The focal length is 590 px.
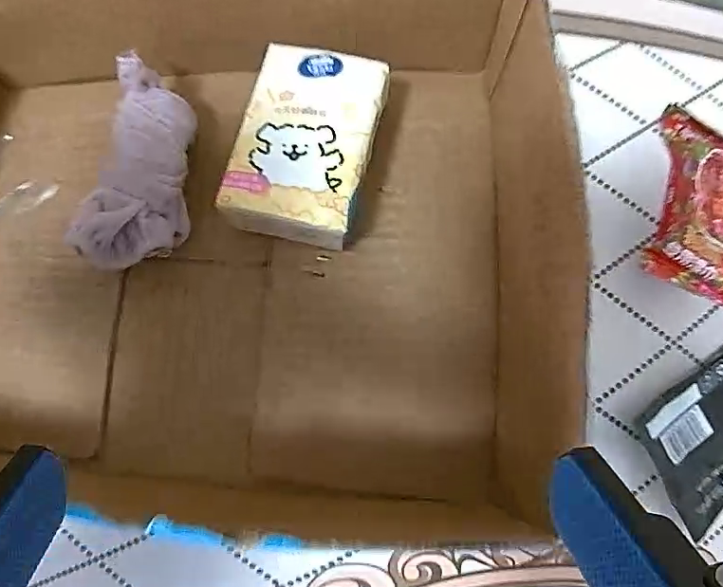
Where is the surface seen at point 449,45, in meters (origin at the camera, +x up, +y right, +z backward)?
(0.132, 0.049, -0.292)

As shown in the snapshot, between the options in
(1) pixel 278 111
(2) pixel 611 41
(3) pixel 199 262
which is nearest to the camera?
(1) pixel 278 111

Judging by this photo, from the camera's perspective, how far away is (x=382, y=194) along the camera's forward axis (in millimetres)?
292

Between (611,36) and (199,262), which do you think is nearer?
(199,262)

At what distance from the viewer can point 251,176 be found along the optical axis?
0.249 metres

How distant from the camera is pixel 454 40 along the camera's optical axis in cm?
28.8

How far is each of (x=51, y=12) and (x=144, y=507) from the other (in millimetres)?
258

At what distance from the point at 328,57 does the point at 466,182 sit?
9.3 centimetres

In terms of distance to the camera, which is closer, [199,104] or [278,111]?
[278,111]

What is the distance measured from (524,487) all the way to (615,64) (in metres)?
0.258

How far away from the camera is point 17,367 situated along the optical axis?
0.275 metres

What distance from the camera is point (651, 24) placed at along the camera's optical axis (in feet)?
1.073

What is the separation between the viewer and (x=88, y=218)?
0.260 meters

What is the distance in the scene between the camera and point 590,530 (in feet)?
0.303

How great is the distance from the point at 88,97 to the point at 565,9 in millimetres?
302

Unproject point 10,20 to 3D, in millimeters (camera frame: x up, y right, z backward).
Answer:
(154, -193, -259)

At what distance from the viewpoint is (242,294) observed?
28.2 cm

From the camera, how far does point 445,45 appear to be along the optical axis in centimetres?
29.2

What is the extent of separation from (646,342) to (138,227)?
264 millimetres

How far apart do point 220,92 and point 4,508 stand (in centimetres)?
27.7

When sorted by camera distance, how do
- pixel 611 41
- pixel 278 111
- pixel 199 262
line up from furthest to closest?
pixel 611 41 → pixel 199 262 → pixel 278 111

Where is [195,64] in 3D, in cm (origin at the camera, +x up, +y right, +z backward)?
(13.1, -9.3, -30.8)

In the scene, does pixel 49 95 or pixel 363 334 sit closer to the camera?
pixel 363 334
